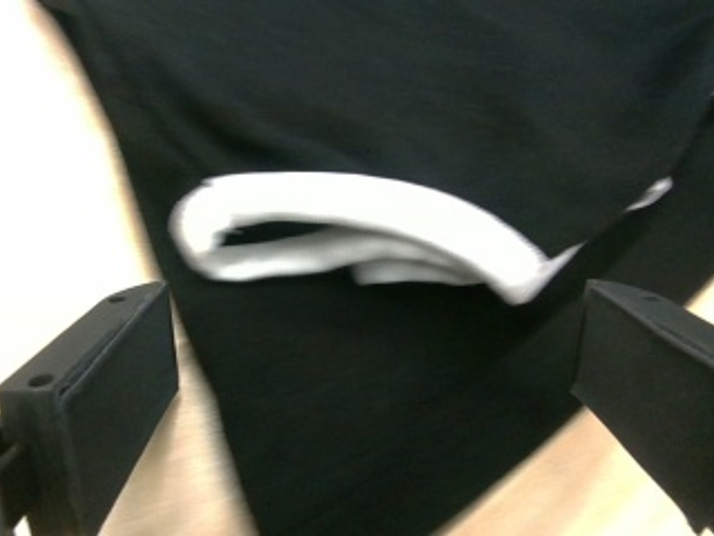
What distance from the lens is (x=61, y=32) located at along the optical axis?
0.154 metres

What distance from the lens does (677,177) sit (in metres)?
0.180

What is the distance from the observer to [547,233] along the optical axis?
150 millimetres

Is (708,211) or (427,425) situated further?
(708,211)

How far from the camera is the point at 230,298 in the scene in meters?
0.113

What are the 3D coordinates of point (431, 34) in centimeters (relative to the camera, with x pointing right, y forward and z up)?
(2.9, 18.8, 9.0)

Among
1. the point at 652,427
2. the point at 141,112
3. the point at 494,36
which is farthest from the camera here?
the point at 494,36

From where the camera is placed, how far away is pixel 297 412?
122 millimetres

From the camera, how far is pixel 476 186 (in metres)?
0.160

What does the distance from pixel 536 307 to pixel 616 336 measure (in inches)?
2.05

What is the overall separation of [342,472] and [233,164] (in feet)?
0.303

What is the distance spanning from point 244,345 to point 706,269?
15.5cm

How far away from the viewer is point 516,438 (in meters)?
0.129

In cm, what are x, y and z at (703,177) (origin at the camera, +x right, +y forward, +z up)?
(12.7, 18.3, 3.3)

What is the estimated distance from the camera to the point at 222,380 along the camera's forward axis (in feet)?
0.341

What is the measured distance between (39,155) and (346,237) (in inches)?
3.66

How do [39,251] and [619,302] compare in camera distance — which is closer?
[619,302]

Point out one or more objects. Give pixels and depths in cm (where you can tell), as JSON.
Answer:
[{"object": "curled white band", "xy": [353, 219]}, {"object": "black cloth", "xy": [398, 110], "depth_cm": 17.0}]
